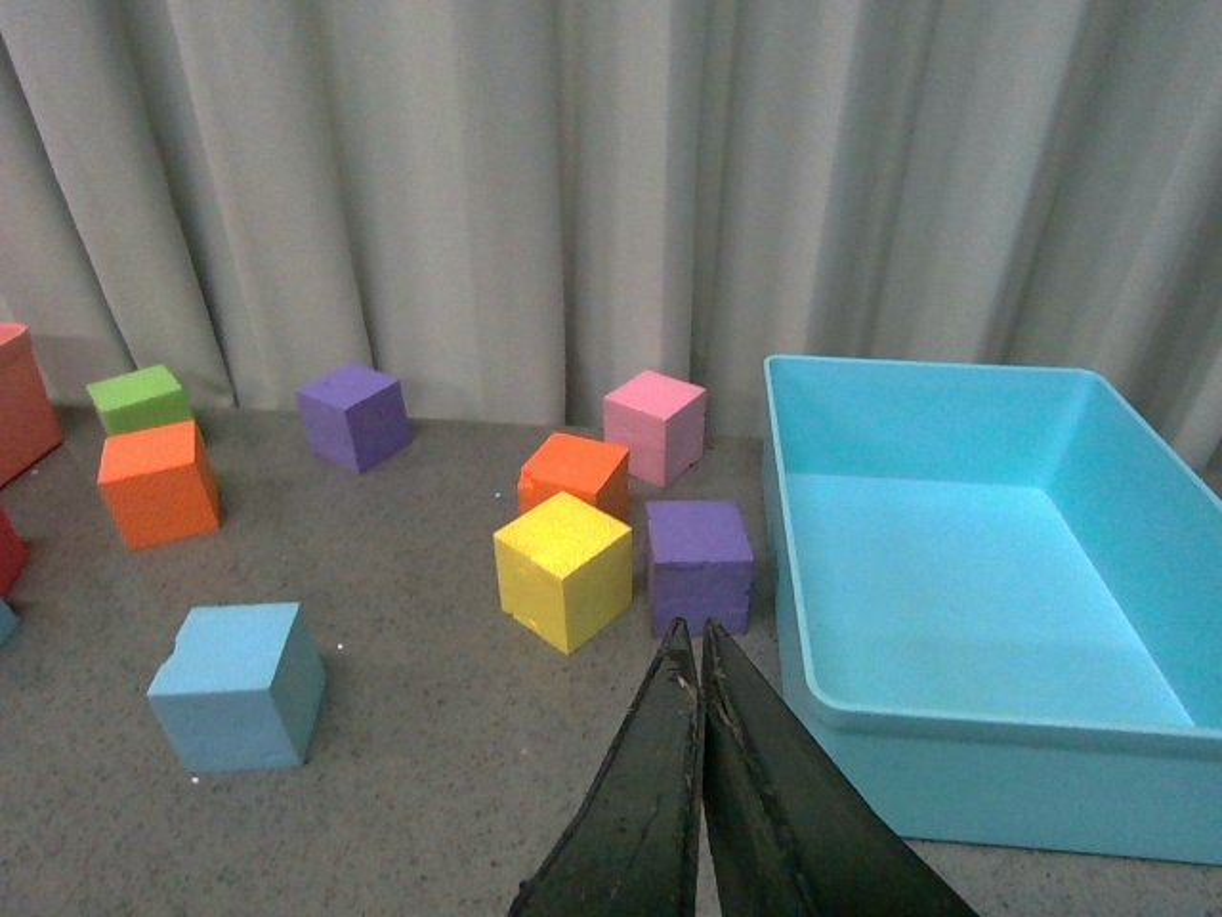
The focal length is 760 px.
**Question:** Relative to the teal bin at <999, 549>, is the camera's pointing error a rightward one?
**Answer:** no

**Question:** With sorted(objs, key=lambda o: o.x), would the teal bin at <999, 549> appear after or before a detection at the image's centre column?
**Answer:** after

